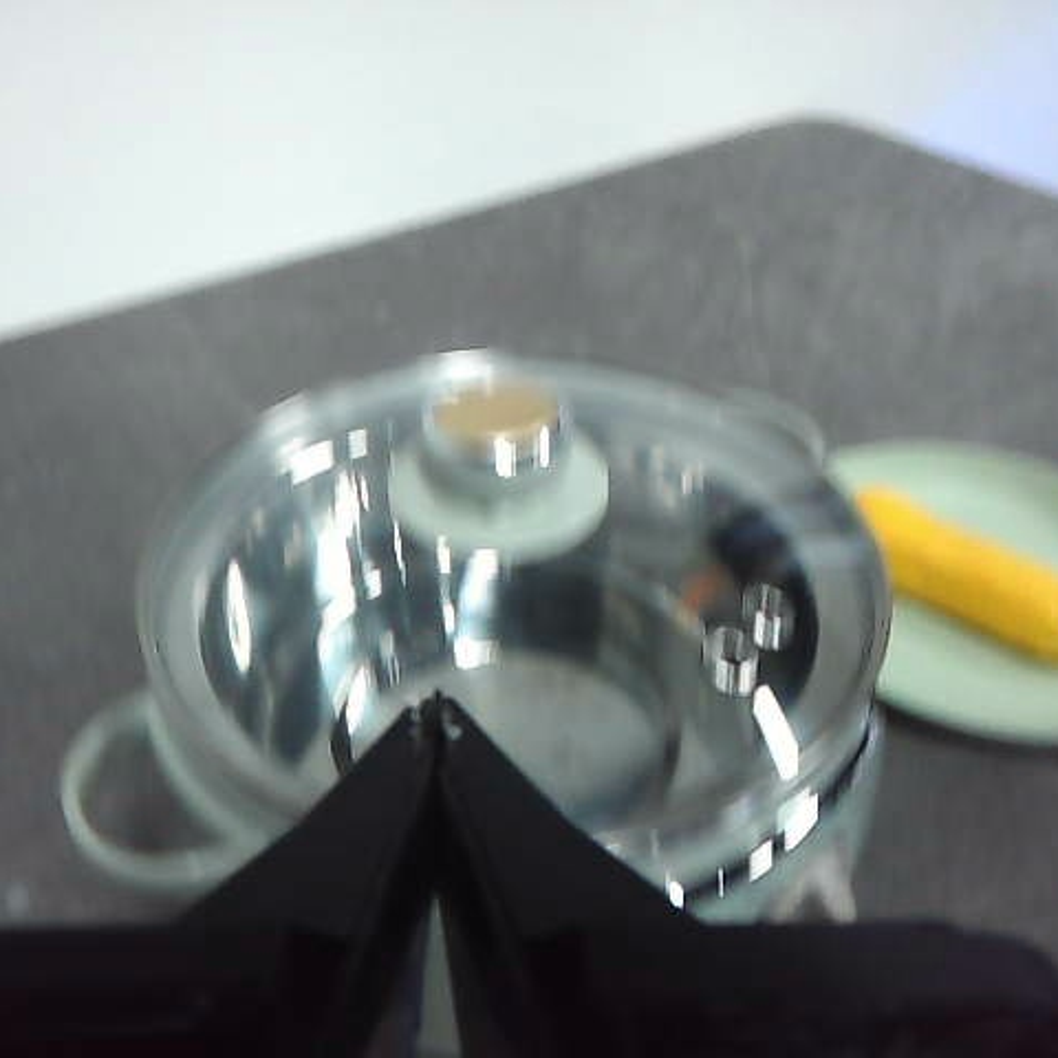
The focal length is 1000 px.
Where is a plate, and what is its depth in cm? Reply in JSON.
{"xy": [948, 673], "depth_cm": 44.9}
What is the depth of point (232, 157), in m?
0.759
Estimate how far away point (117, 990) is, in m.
0.053
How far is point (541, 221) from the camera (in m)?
0.842
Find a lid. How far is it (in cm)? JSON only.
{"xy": [717, 684], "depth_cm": 35.0}
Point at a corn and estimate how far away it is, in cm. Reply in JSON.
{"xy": [948, 567], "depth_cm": 47.2}
